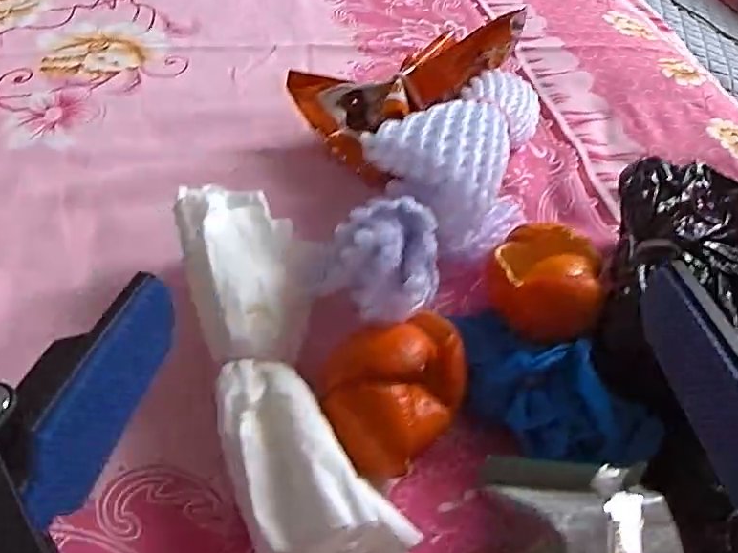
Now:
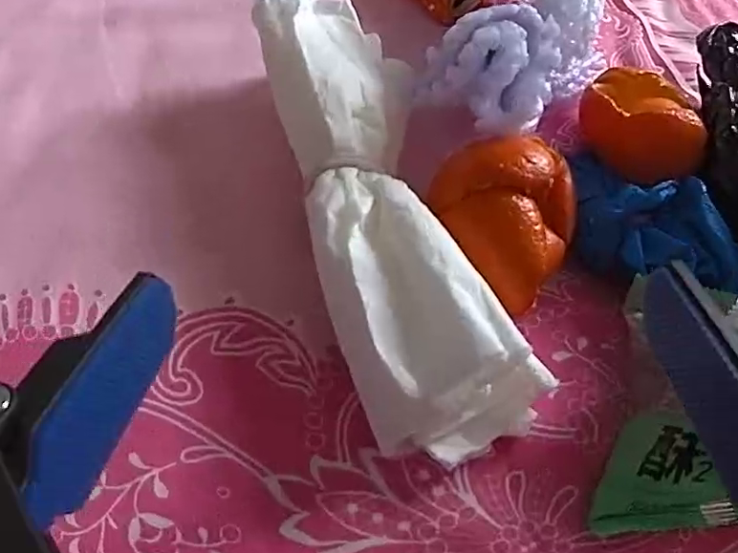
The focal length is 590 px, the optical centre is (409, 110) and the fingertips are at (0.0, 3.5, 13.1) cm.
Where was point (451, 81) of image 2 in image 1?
[335, 279]
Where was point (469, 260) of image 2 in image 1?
[340, 442]
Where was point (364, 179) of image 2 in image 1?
[259, 368]
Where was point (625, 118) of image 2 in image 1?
[517, 287]
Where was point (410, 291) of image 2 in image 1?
[287, 469]
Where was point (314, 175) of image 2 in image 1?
[220, 363]
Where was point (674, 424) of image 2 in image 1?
out of view
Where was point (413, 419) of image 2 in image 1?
out of view
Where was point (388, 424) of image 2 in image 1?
out of view
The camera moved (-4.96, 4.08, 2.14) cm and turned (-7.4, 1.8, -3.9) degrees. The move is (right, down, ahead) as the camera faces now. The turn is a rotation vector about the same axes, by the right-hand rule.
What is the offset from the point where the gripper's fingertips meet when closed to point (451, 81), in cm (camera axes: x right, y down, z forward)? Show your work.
Match in image 1: (335, 279)
Lens distortion: small
With the camera's turn undone = (335, 279) rotated by (7.4, -1.8, 3.9) degrees = (310, 194)
Parallax in x = 310 - 451 = -141 px
Pixels from centre = 310 - 409 = -99 px
Depth = (focal length · move right - pixels from centre · move ahead) / parallax = (590 · (-4.96) - (-99) · 2.14) / (-141) = (-2926.4 - (-211.86)) / (-141) = -2714.54 / (-141) = 19.3 cm
Right of the camera = (x - centre x) · depth / focal length = (451 - 409) · 19.3 / 590 = 1.4 cm
Down from the camera = (y - centre y) · depth / focal length = (81 - 110) · 19.3 / 590 = -0.9 cm
From the fingertips = (right, down, depth) - fingertips = (1.4, -0.9, 19.3) - (0.0, 3.5, 13.1) = (1.4, -4.4, 6.2) cm
Between the fingers? no
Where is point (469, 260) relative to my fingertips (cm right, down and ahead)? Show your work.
Match in image 1: (340, 442)
Lens distortion: too large to triangulate
Depth by eye ≈ 16.2 cm
Right of the camera = (x - centre x) · depth / focal length = (469 - 409) · 16.2 / 590 = 1.6 cm
Down from the camera = (y - centre y) · depth / focal length = (260 - 110) · 16.2 / 590 = 4.1 cm
From the fingertips = (right, down, depth) - fingertips = (1.6, 4.1, 16.2) - (0.0, 3.5, 13.1) = (1.6, 0.6, 3.1) cm
Between the fingers? no
